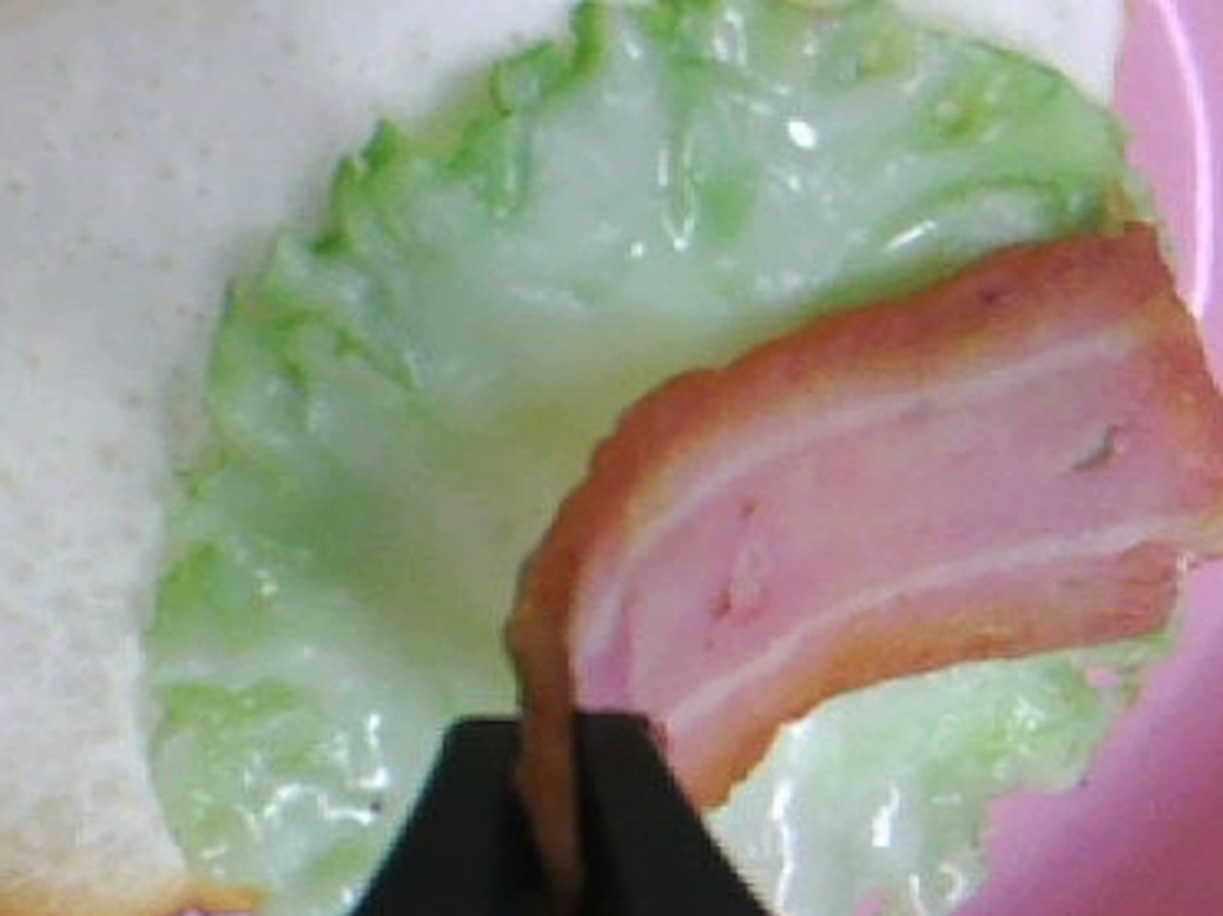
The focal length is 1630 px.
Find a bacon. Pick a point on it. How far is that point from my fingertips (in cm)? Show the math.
Where the fingertips would meet: at (534, 832), depth ≈ 12.1 cm
Bacon: at (980, 467), depth ≈ 15.8 cm
Ahead = object depth − fingertip depth = 15.8 − 12.1 = 3.7 cm
Right of the fingertips ≈ 4.3 cm
Down from the fingertips ≈ -2.5 cm
Total distance = √(ahead² + right² + down²) = √(3.7² + 4.3² + (-2.5)²) = 6.2 cm
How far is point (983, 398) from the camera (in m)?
0.157
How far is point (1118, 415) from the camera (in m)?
0.162
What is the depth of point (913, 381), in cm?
15.4
